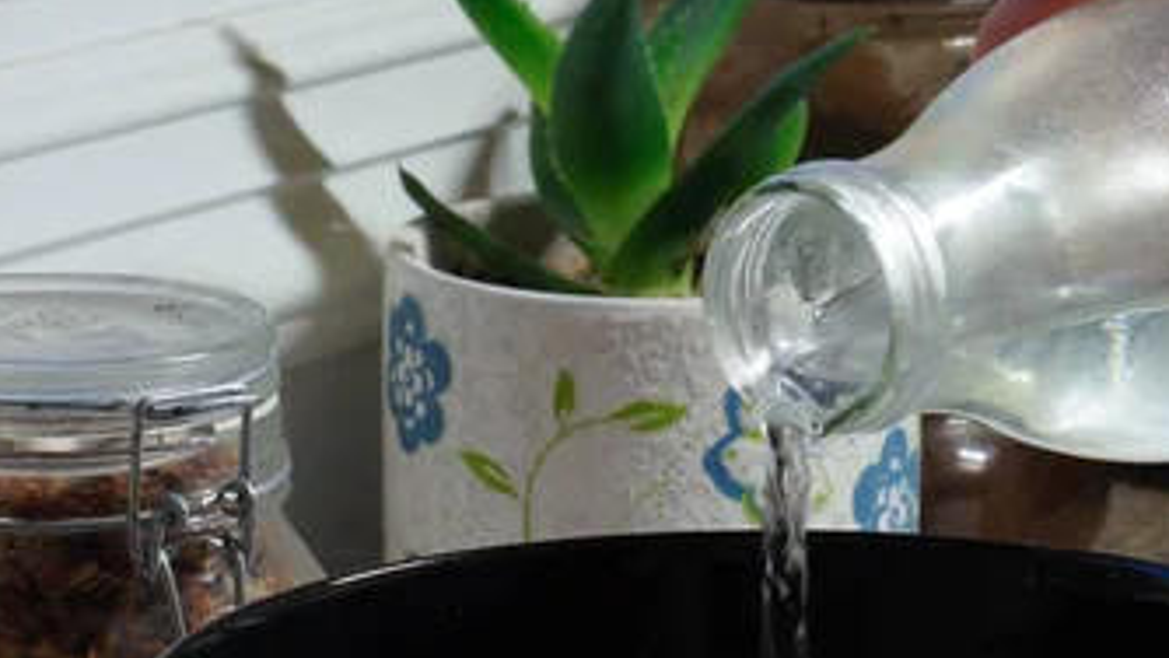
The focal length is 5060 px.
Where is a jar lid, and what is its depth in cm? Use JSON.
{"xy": [47, 341], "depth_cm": 106.1}
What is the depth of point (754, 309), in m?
0.964
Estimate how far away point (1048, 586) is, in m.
1.013
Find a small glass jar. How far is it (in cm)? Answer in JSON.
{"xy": [47, 607], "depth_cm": 103.1}
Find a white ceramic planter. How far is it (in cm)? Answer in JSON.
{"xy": [579, 421], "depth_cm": 115.7}
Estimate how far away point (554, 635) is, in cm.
101.2
